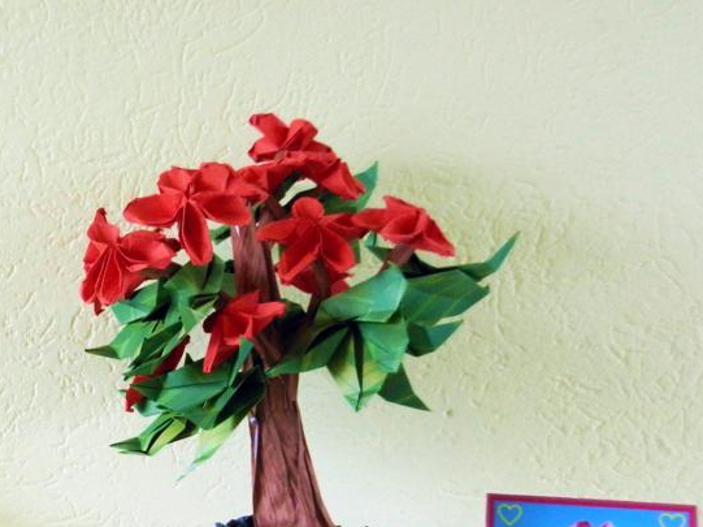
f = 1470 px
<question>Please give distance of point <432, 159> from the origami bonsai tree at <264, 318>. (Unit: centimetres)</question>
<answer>22.9</answer>
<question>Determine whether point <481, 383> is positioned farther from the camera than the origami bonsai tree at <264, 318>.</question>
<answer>yes</answer>
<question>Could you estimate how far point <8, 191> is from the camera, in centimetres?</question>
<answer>109.5</answer>
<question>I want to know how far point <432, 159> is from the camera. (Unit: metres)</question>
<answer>1.084</answer>
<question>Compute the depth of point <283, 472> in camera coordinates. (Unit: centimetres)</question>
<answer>101.3</answer>
